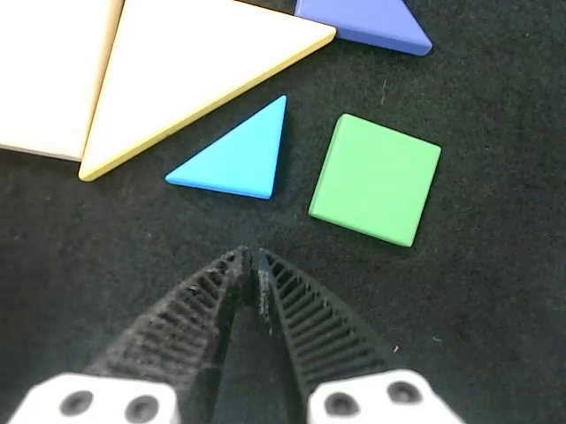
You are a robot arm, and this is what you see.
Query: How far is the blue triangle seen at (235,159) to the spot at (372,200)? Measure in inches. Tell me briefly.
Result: 1.8 in
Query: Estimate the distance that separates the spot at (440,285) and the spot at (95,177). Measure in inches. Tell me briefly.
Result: Around 4.8 in.
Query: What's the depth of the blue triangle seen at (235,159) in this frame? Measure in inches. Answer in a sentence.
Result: I'd estimate 5.1 in.
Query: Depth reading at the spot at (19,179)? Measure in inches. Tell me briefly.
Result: Approximately 5.1 in.
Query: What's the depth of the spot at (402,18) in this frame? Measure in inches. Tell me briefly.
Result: Looks like 5.3 in.
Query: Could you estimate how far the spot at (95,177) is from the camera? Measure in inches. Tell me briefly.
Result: Maybe 5.2 in.
